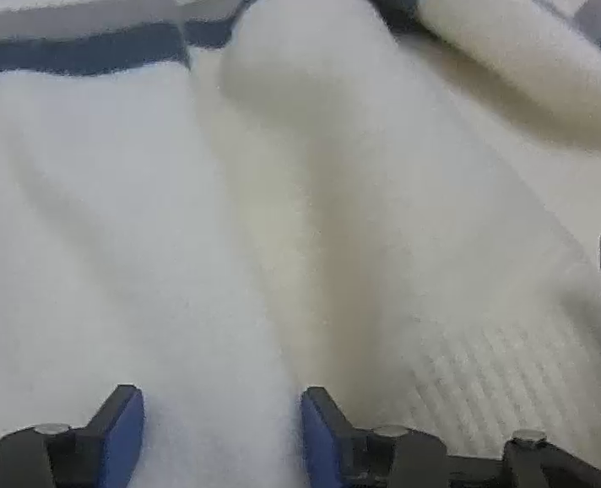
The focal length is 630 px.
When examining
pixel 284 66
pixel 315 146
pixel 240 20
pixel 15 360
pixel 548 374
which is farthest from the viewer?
pixel 240 20

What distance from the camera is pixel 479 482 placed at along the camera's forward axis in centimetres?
9.3

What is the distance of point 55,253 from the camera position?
191 mm

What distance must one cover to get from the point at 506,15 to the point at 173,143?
16.9cm

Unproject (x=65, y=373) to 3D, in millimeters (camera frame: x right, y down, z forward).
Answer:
(-64, 36, 162)

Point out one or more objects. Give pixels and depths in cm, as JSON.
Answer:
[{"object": "large cream sweater", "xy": [72, 249], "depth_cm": 19.2}]

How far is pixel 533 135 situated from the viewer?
27.7cm

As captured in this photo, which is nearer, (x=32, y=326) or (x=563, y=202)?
(x=32, y=326)

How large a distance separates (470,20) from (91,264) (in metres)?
0.211

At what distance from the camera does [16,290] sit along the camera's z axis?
0.589ft

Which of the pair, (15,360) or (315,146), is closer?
(15,360)

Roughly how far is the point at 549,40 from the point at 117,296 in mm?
219

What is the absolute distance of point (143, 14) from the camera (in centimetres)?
30.2

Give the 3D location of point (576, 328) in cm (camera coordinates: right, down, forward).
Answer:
(6.8, 2.0, 14.4)

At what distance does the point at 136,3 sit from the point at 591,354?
275 mm

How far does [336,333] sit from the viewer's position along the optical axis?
181 millimetres

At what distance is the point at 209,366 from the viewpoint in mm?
167

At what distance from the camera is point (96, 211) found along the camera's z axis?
8.03 inches
